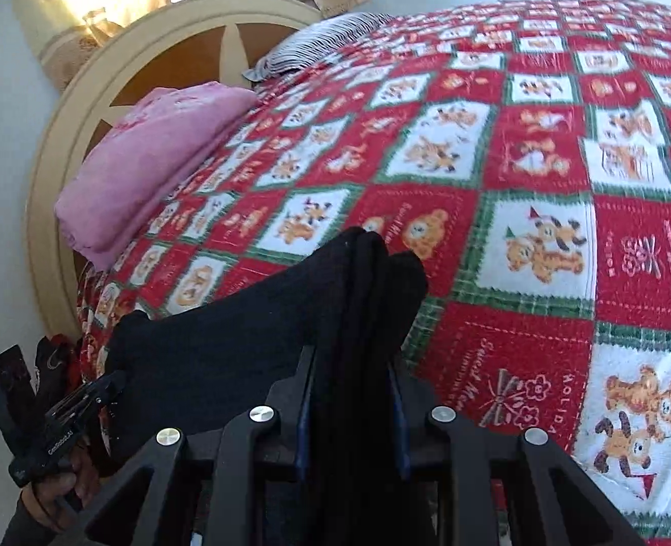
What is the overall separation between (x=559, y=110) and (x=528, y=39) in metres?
0.289

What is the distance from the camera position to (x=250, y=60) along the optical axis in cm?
106.1

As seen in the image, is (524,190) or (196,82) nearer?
(524,190)

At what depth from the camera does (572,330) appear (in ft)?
0.387

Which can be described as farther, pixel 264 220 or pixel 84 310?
pixel 84 310

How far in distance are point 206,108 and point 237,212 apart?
0.463 metres

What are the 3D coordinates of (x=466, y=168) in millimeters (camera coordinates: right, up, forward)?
(103, 83, 223)

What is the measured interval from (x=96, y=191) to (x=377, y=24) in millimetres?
1162

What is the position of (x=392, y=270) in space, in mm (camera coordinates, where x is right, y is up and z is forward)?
(23, 1, 123)

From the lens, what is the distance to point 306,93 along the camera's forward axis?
0.577 metres

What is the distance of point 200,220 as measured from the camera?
401 mm

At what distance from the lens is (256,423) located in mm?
72

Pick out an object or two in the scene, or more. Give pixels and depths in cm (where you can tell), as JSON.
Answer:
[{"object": "thick folded fabric", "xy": [365, 309], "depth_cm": 11.2}, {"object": "striped pillow", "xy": [325, 40], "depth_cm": 90.5}, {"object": "cream headboard", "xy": [91, 126]}]

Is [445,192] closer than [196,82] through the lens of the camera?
Yes

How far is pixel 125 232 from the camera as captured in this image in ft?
1.810

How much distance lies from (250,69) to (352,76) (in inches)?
32.09

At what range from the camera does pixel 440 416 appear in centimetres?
7.2

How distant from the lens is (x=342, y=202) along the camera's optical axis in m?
0.259
